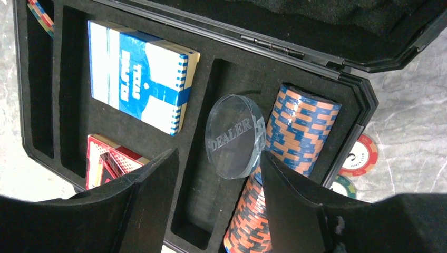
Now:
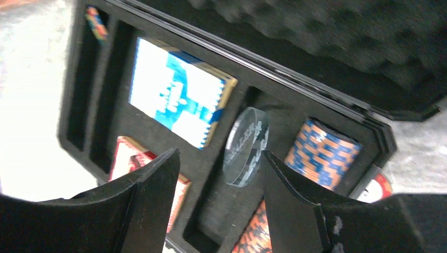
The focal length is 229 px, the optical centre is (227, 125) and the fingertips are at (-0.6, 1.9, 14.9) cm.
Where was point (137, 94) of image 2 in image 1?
[98, 86]
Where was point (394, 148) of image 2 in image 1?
[375, 104]
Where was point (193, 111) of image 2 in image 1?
[158, 95]
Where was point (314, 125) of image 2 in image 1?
[288, 90]
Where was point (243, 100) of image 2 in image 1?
[210, 75]
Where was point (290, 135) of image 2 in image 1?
[266, 105]
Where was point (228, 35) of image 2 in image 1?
[184, 4]
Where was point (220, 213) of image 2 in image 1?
[207, 200]
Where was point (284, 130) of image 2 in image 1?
[259, 101]
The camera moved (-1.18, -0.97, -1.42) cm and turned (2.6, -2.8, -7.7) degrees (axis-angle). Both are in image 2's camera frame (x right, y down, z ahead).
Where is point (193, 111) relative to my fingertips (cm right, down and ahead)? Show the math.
Same point in image 1: (158, 95)
Lens distortion: small
Without the rotation = (158, 95) rotated by (-2.6, 2.8, 7.7) degrees = (174, 98)
Shift in x = 174 - 193 = -19 px
Pixels from centre = 174 - 227 = -53 px
Depth = (focal length · move right - pixels from centre · move ahead) / shift = (229 · (-1.18) - (-53) · (-1.42)) / (-19) = (-270.22 - 75.26) / (-19) = -345.48 / (-19) = 18.2 cm
Right of the camera = (x - centre x) · depth / focal length = (193 - 227) · 18.2 / 229 = -2.7 cm
Down from the camera = (y - centre y) · depth / focal length = (111 - 125) · 18.2 / 229 = -1.1 cm
From the fingertips = (right, down, depth) - fingertips = (-2.7, -1.1, 18.2) - (-0.6, 1.9, 14.9) = (-2.1, -3.0, 3.3) cm
Would the fingertips close on that exact spot? no
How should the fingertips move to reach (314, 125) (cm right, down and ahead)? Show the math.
Same point in image 1: (288, 90)
Lens distortion: small
Without the rotation = (288, 90) rotated by (-2.6, 2.8, 7.7) degrees = (303, 109)
Shift in y = 109 - 125 = -16 px
Pixels from centre = 109 - 125 = -16 px
Depth = (focal length · move down - pixels from centre · move ahead) / shift = (229 · (-0.97) - (-16) · (-1.42)) / (-16) = (-222.13 - 22.72) / (-16) = -244.85 / (-16) = 15.3 cm
Right of the camera = (x - centre x) · depth / focal length = (314 - 227) · 15.3 / 229 = 5.8 cm
Down from the camera = (y - centre y) · depth / focal length = (125 - 125) · 15.3 / 229 = 0.0 cm
From the fingertips = (right, down, depth) - fingertips = (5.8, 0.0, 15.3) - (-0.6, 1.9, 14.9) = (6.4, -1.9, 0.4) cm
Would the fingertips close on that exact spot? no
